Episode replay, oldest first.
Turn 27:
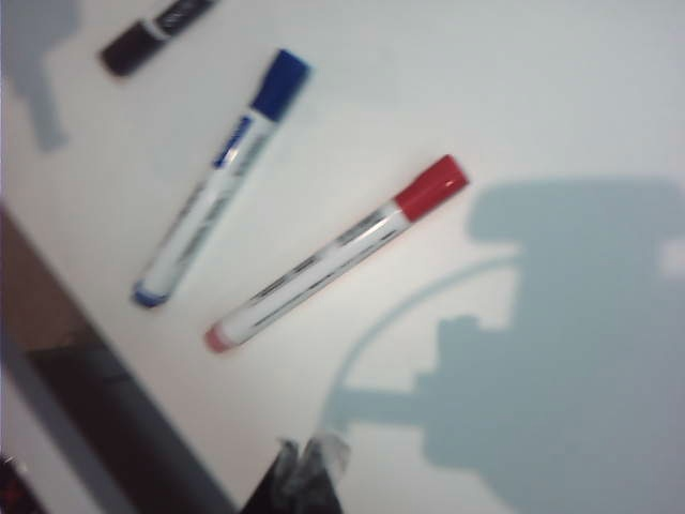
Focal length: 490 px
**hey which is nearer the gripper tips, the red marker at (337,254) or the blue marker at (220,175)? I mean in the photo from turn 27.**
the red marker

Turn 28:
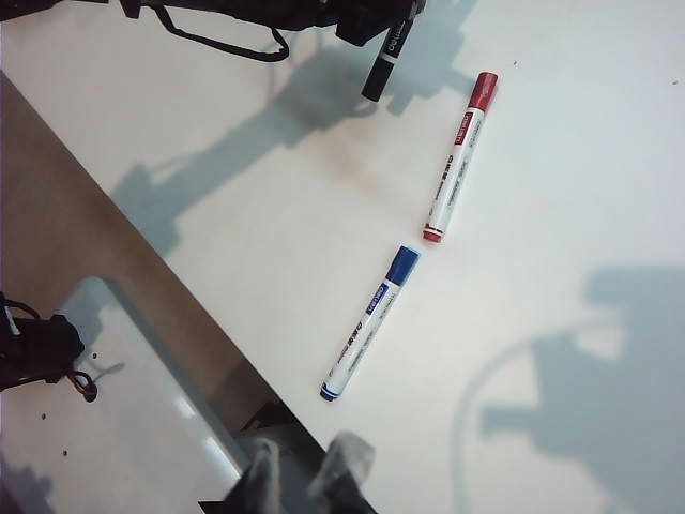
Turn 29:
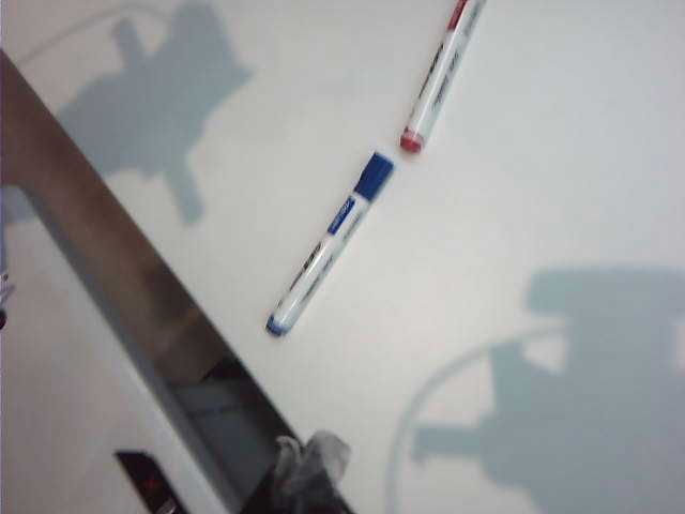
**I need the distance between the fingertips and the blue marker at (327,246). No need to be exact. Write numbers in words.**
ten inches

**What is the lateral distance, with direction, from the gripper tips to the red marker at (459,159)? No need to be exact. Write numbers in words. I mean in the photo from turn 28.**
right: four inches

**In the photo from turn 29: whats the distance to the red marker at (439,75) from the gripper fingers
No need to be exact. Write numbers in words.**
eleven inches

